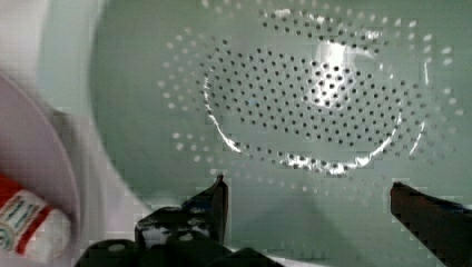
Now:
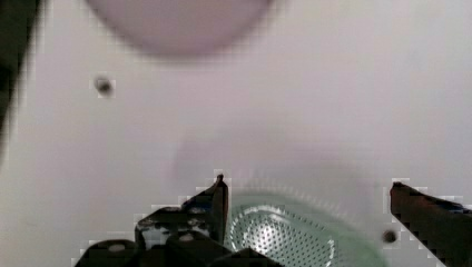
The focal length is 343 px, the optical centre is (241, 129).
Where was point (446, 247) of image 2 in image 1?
on the gripper
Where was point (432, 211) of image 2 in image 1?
on the gripper
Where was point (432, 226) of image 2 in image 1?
on the gripper
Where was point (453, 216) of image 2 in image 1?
on the gripper
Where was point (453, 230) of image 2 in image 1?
on the gripper
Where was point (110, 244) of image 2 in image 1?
on the gripper
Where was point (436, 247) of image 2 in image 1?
on the gripper
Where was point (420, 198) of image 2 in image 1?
on the gripper
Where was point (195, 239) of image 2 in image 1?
on the gripper
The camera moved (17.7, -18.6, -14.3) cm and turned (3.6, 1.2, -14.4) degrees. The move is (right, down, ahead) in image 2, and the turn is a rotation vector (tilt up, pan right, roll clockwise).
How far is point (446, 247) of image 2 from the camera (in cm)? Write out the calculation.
Match in image 1: it moves with the camera, so can't triangulate
Depth by eye ≈ 12.7 cm
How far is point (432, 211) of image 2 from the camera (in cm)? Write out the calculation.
Match in image 1: it moves with the camera, so can't triangulate
Depth by eye ≈ 13.8 cm
